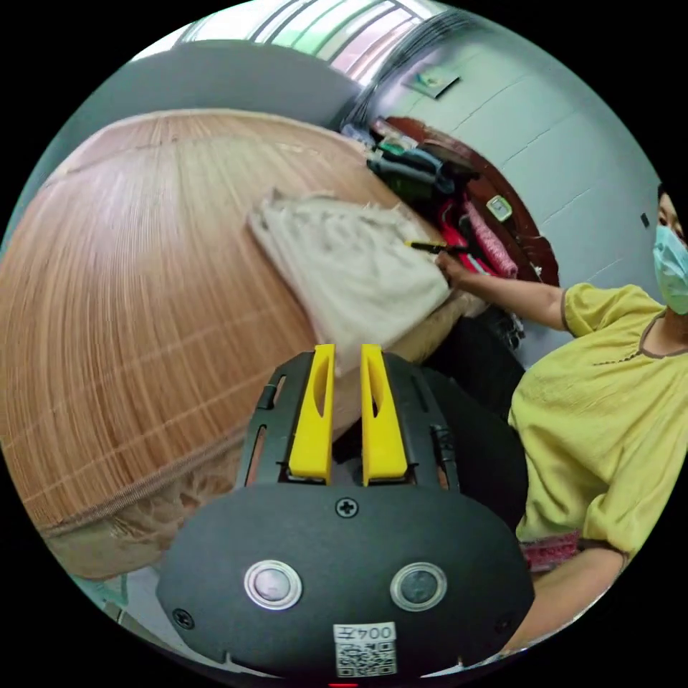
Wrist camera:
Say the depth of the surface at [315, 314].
255 mm or so.
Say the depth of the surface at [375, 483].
61 mm or so.
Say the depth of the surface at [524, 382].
401 mm or so.
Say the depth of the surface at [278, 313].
253 mm or so.
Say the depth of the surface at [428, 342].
451 mm or so.
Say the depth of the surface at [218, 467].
158 mm or so.
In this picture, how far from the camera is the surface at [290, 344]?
It's about 245 mm away.
